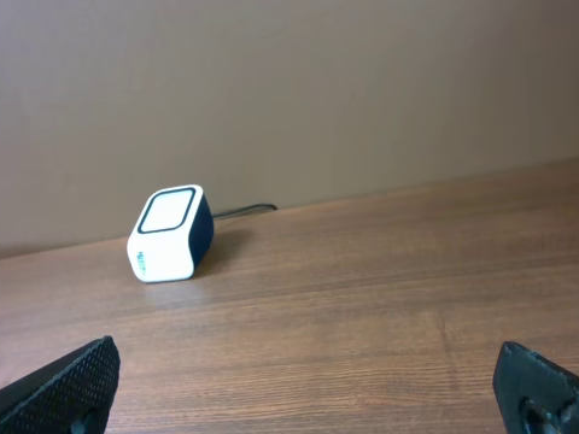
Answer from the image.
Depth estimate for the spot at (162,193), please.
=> 22.6 in
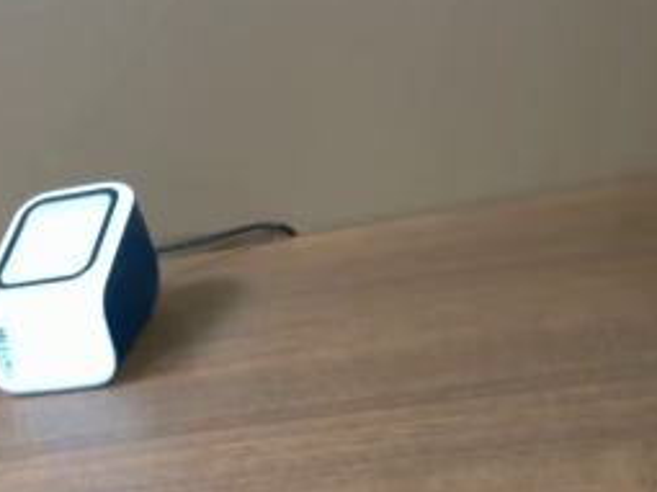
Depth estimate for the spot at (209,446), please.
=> 16.7 in
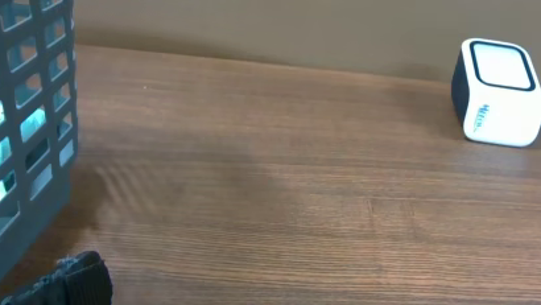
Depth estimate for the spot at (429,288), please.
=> 12.0 in
